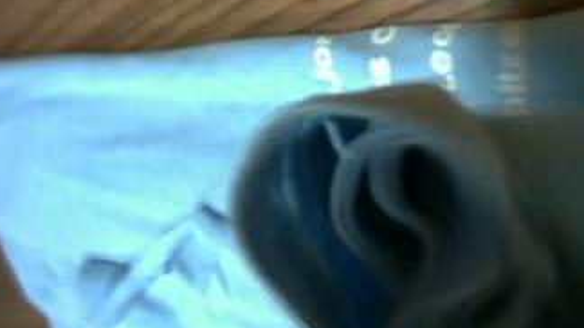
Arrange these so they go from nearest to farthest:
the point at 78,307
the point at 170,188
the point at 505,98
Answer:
the point at 505,98
the point at 170,188
the point at 78,307

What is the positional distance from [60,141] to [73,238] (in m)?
0.047

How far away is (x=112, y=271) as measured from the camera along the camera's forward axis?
292mm

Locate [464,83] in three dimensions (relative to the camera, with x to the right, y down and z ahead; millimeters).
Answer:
(50, -23, 163)

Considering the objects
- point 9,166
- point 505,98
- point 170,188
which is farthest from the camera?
point 9,166

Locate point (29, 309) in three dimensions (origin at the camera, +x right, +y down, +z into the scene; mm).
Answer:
(-153, 87, 378)

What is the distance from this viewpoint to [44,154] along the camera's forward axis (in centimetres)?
27.8

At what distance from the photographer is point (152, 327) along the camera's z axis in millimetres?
303

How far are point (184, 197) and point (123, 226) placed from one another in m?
0.040

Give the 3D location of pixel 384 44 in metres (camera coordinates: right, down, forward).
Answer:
(0.030, -0.038, 0.182)

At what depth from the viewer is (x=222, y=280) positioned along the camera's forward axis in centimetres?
25.5

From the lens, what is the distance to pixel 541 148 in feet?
0.486

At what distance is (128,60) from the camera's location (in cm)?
24.8

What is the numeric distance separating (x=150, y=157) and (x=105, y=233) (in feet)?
0.158

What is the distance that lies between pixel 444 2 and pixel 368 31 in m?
0.027

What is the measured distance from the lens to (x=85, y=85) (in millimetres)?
261

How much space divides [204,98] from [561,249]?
0.140 metres

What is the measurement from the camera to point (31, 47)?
0.283m

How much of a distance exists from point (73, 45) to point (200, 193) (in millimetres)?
86

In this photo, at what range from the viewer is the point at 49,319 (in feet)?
1.187

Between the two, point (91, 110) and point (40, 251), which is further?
point (40, 251)

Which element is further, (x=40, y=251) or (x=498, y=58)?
(x=40, y=251)

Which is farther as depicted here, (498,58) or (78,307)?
(78,307)
